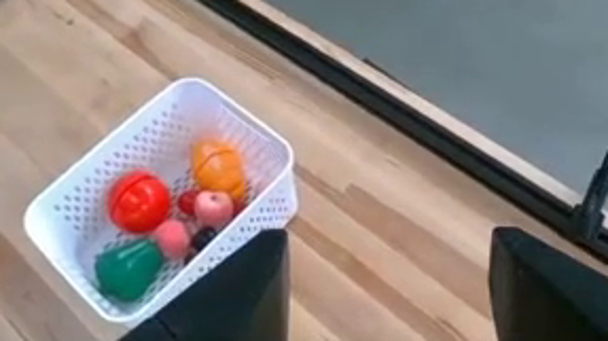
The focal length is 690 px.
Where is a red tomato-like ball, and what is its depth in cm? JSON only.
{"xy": [138, 198], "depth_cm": 59.8}
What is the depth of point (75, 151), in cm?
69.3
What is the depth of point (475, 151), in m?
0.628
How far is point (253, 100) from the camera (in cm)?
70.2
